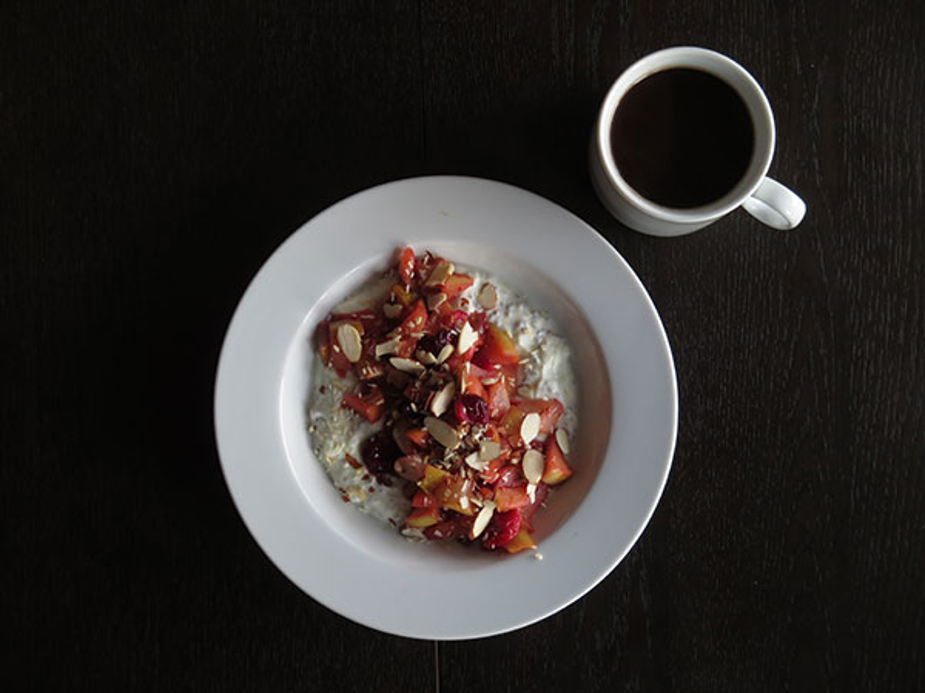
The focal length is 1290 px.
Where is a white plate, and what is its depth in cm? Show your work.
Position in the image: (373, 547)
Edges: (239, 510), (651, 311)
Apparent span = √((651 - 239)² + (510 - 311)²) = 458 px
True span ≈ 23.5 cm
Distance from the camera = focal length · true span / apparent span = 1290 · 23.5 / 458 = 66.2 cm
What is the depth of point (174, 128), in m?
0.715
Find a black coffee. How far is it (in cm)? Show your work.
Position in the image: (682, 137)
Edges: (612, 125), (751, 151)
Apparent span = √((751 - 612)² + (151 - 125)²) = 141 px
True span ≈ 7.3 cm
Distance from the camera = focal length · true span / apparent span = 1290 · 7.3 / 141 = 66.8 cm
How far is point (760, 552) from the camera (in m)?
0.719
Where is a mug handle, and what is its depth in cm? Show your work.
Position in the image: (776, 205)
Edges: (751, 196), (802, 216)
Apparent span = √((802 - 751)² + (216 - 196)²) = 55 px
True span ≈ 2.8 cm
Distance from the camera = focal length · true span / apparent span = 1290 · 2.8 / 55 = 65.7 cm
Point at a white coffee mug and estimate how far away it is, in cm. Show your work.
Position in the image: (740, 194)
Edges: (598, 117), (805, 205)
Apparent span = √((805 - 598)² + (205 - 117)²) = 225 px
True span ≈ 11.5 cm
Distance from the camera = focal length · true span / apparent span = 1290 · 11.5 / 225 = 65.9 cm
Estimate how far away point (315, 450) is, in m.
0.684
